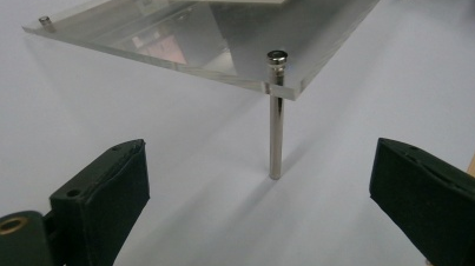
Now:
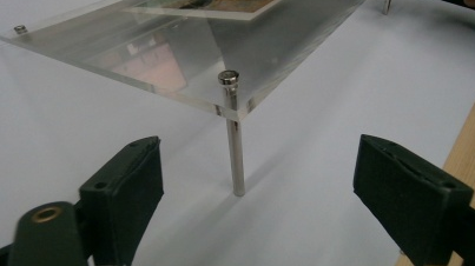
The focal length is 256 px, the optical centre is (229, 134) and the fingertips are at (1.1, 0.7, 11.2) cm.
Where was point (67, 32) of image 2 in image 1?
[89, 21]
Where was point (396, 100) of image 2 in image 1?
[423, 84]
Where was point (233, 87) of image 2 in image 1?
[280, 67]
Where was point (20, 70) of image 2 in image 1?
[47, 59]
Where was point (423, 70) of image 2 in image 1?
[451, 53]
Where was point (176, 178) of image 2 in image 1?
[211, 161]
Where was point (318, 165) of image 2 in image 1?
[350, 149]
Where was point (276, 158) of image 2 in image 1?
[308, 142]
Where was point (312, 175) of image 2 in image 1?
[345, 159]
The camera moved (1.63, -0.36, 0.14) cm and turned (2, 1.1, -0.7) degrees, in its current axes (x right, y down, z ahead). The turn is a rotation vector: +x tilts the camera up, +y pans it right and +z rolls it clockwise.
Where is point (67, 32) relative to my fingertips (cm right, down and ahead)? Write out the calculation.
Same point in image 1: (89, 21)
Lens distortion: small
Without the rotation = (89, 21) rotated by (-2, -1.1, 0.7) degrees = (86, 29)
Parallax in x = 86 − 67 = 19 px
Pixels from centre = 86 − 229 = -143 px
Depth = (focal length × move right − pixels from centre × move ahead) / parallax = (256 × 1.63 − (-143) × 0.14) / 19 = (417.28 − (-20.02)) / 19 = 437.3 / 19 = 23.0 cm
Right of the camera ≈ -14.7 cm
Down from the camera ≈ -9.3 cm
Offset = (right, down, depth) − fingertips = (-14.7, -9.3, 23.0) − (1.1, 0.7, 11.2) = (-15.8, -10.0, 11.8) cm
Between the fingers? no
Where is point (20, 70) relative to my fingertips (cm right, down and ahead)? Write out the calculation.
Same point in image 1: (47, 59)
Lens distortion: small
Without the rotation = (47, 59) rotated by (-2, -1.1, 0.7) degrees = (42, 65)
Parallax in x = 42 − 20 = 22 px
Pixels from centre = 42 − 229 = -187 px
Depth = (focal length × move right − pixels from centre × move ahead) / parallax = (256 × 1.63 − (-187) × 0.14) / 22 = (417.28 − (-26.18)) / 22 = 443.46 / 22 = 20.2 cm
Right of the camera ≈ -16.7 cm
Down from the camera ≈ -5.2 cm
Offset = (right, down, depth) − fingertips = (-16.7, -5.2, 20.2) − (1.1, 0.7, 11.2) = (-17.8, -5.9, 9.0) cm
Between the fingers? no
